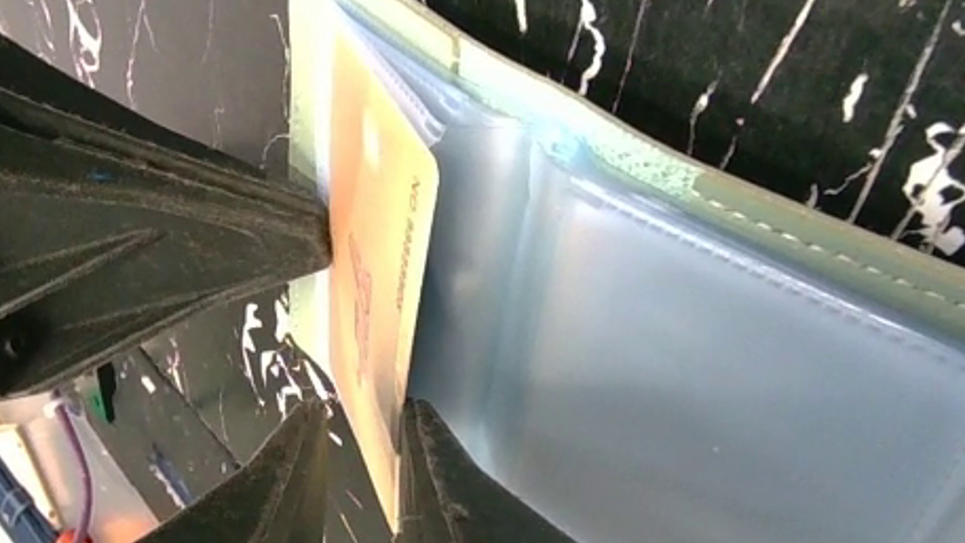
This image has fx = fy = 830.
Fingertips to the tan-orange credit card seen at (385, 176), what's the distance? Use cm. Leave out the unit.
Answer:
4
